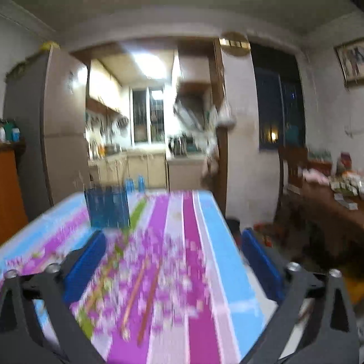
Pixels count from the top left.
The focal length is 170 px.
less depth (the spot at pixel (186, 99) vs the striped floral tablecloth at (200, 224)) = the striped floral tablecloth at (200, 224)
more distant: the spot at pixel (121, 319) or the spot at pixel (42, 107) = the spot at pixel (42, 107)
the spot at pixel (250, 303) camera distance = 0.248 m
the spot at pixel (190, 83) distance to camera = 1.757 m
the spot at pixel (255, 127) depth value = 1.584 m
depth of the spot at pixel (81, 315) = 0.202 m
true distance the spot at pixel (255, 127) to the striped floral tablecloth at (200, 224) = 1.414 m
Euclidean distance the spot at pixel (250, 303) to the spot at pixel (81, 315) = 0.321 m
